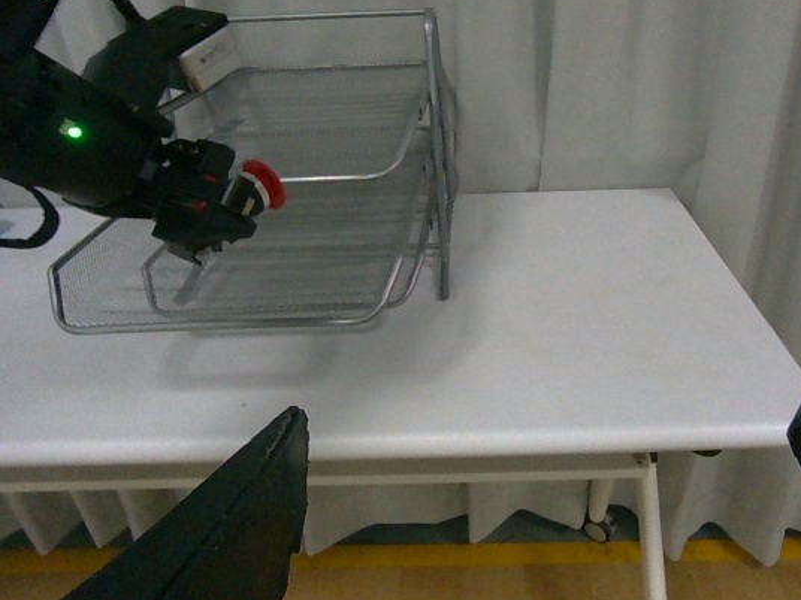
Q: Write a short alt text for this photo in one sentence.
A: A dark robot arm reaches toward a metal mesh rack on a white table in front of pale curtains.
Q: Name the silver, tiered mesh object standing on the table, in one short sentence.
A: It is a metal wire rack with mesh trays.
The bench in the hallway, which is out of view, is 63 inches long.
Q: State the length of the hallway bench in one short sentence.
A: The hallway bench is 63 inches long.
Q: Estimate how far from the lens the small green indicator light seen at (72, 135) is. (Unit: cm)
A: 28.5
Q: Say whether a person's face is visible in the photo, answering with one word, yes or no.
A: No
